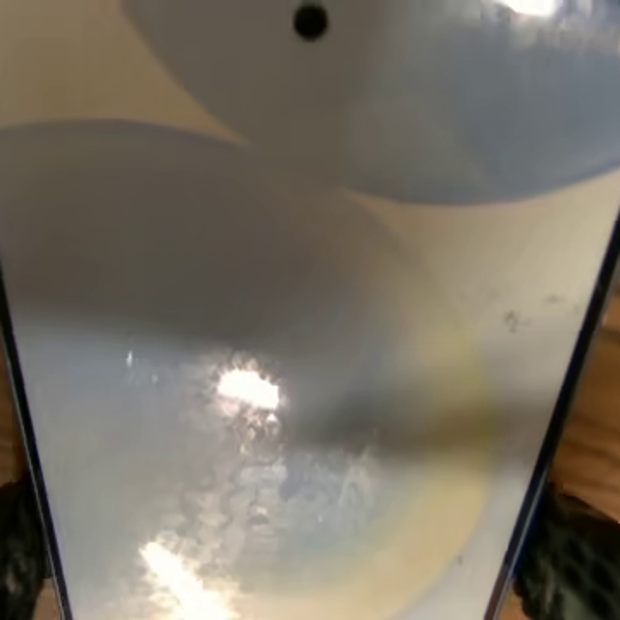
Input: Tell me the distance from the viewpoint to the phone at <309, 188>.
Output: 65 millimeters
Input: sideways move needed to align with the phone at <309, 188>?
Output: Right: 3 millimeters
Input: State the up/down offset of the phone at <309, 188> from the gripper's pointing line in the tool frame.
Output: Up: 56 millimeters
